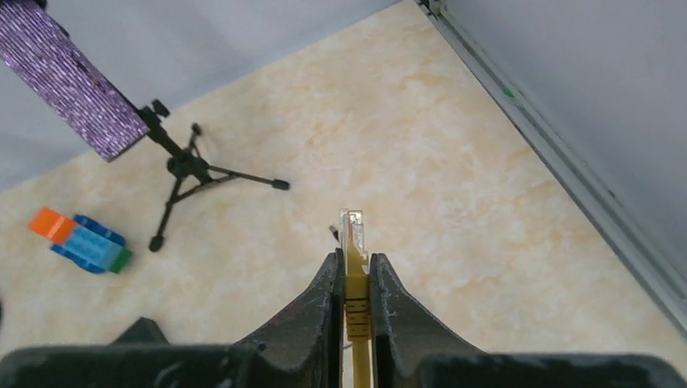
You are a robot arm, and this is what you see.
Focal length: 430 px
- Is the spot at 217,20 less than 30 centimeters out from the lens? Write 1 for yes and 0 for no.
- 0
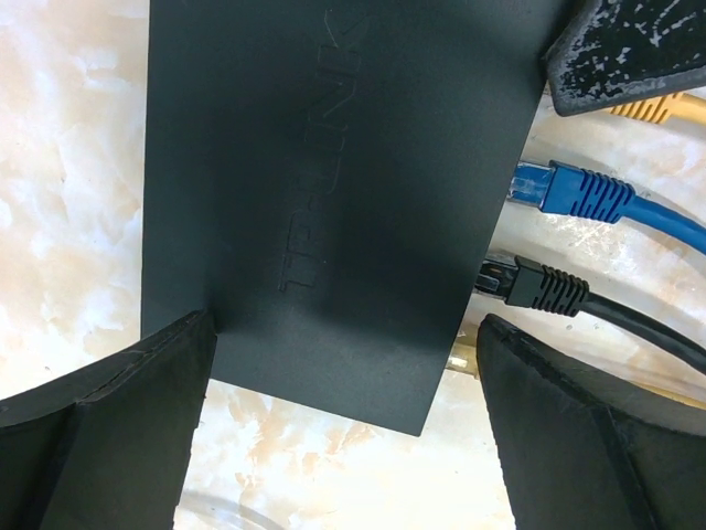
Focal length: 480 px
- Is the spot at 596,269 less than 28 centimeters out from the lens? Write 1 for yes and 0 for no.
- 1
